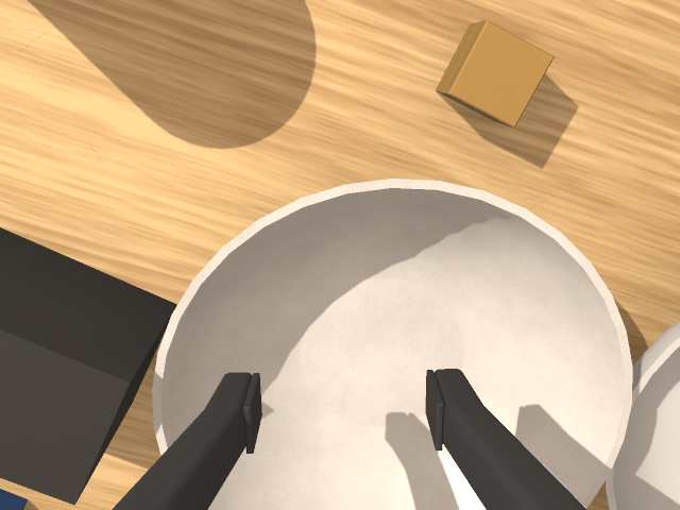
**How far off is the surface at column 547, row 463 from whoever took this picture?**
approximately 243 millimetres

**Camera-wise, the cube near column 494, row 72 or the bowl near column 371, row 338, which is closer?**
the cube

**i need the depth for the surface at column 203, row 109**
approximately 229 millimetres

